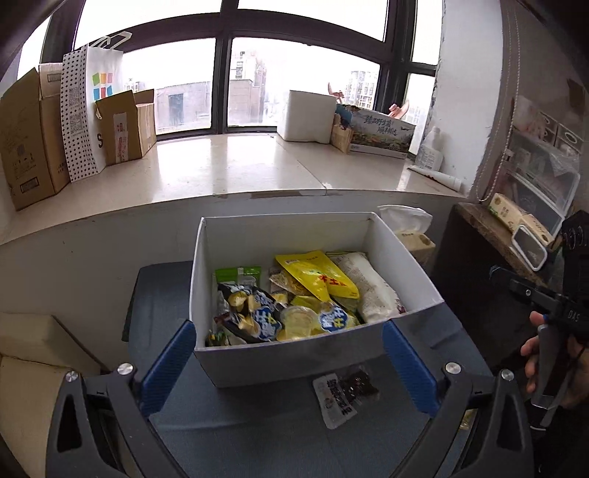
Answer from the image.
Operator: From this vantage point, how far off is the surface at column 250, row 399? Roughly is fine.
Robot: 24 centimeters
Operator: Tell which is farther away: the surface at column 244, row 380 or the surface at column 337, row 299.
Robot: The surface at column 337, row 299
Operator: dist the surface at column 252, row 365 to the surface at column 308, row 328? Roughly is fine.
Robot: 9 centimeters
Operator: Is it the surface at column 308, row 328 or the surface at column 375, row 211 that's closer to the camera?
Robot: The surface at column 308, row 328
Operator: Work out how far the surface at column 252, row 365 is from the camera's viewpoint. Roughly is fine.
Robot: 20 centimeters
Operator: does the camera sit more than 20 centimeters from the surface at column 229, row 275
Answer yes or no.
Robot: Yes
